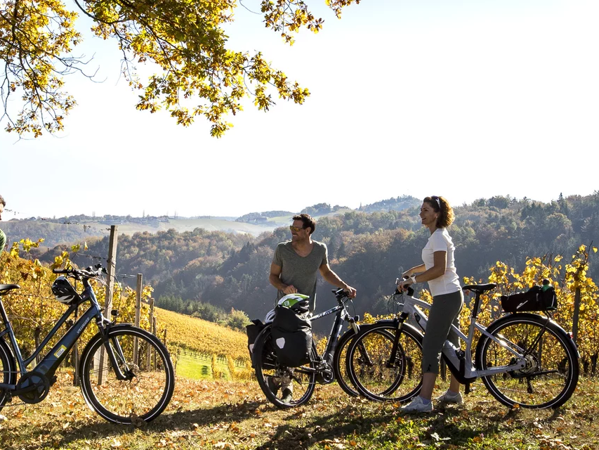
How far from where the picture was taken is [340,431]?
5.05 m

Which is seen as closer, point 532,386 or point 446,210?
point 446,210

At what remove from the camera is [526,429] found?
16.2 ft

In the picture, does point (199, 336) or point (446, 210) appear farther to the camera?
point (199, 336)

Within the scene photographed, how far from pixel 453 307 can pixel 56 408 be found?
3248mm

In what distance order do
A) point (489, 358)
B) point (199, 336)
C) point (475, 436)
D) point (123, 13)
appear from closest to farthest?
point (475, 436) < point (489, 358) < point (123, 13) < point (199, 336)

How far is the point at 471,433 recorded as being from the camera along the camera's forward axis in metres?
4.86

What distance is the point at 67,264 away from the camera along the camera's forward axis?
9094 millimetres

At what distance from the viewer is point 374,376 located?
21.5 ft

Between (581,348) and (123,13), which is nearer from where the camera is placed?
(123,13)

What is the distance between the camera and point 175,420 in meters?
5.31

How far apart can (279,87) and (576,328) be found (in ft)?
18.0

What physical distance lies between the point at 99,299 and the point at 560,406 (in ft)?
29.7

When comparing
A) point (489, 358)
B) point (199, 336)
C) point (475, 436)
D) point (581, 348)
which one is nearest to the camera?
point (475, 436)

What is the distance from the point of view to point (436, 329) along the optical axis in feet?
17.8

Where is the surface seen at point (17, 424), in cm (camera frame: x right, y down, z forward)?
(-200, 141, 491)

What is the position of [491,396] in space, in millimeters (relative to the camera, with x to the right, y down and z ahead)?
(1698, 1517, 6383)

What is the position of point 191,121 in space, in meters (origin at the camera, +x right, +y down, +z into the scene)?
(-1.63, -1.55, 10.51)

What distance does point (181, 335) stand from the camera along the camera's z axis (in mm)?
66908

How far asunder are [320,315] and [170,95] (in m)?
5.56

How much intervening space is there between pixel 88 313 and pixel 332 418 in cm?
202

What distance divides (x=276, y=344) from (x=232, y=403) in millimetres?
900

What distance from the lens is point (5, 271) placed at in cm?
1201
